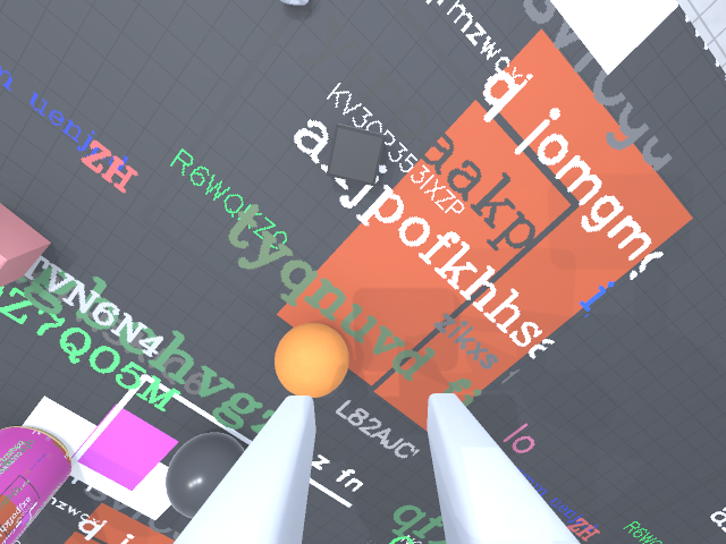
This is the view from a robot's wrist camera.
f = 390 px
distant one of pixel (116, 254), the cube near (355, 154) = pixel (116, 254)
dist the cube near (355, 154) to the ball near (311, 359) = 9.9 cm
the ball near (311, 359) depth (from camera) = 19.1 cm
pixel (587, 353) minus pixel (492, 201) depth = 3.4 cm
distance from camera to pixel (177, 269) = 21.2 cm
depth reading for pixel (256, 232) = 20.5 cm
